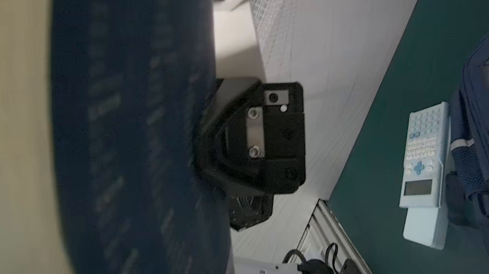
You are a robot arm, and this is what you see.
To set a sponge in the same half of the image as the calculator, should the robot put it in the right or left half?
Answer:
Right
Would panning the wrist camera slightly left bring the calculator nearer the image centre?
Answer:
No
